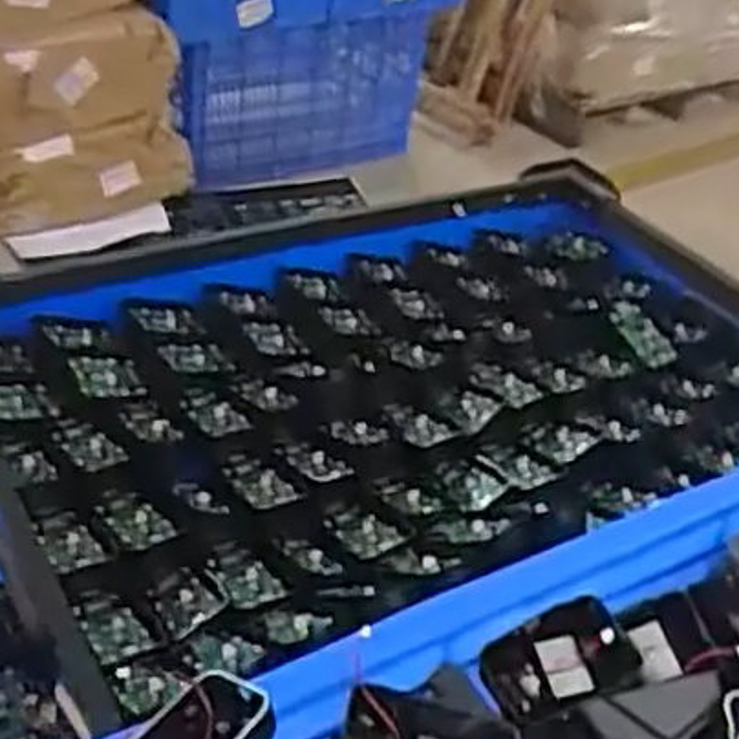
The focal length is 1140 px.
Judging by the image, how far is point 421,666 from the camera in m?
0.472

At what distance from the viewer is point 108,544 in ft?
2.283

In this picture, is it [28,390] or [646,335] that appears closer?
[28,390]

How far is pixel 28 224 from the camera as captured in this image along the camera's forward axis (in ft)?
7.445

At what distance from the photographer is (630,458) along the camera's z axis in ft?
2.700

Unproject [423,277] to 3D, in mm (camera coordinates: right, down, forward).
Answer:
(45, -77, 964)

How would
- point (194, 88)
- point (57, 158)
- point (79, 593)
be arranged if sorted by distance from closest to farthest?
1. point (79, 593)
2. point (57, 158)
3. point (194, 88)

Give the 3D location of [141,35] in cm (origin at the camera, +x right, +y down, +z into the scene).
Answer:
(-45.7, -66.6, 230.8)

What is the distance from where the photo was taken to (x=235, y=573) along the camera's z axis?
2.278 feet

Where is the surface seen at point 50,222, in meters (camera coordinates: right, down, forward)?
(-0.640, -0.293, 2.293)

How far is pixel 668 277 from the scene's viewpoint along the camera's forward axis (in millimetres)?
1010

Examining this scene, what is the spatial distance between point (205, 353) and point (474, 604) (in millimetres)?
406

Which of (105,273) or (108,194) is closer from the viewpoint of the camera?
(105,273)

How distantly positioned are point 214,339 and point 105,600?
0.808 feet

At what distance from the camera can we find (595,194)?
105.9 centimetres

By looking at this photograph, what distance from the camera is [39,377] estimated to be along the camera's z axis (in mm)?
777

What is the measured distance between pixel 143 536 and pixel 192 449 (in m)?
0.085

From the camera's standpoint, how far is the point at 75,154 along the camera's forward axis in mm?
2222

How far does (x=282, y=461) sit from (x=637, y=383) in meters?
0.298

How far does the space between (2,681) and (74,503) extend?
5.55 inches

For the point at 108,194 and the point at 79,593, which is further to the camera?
the point at 108,194

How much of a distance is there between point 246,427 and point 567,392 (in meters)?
0.250

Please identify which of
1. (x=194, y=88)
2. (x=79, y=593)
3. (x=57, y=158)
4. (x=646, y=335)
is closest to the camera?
(x=79, y=593)
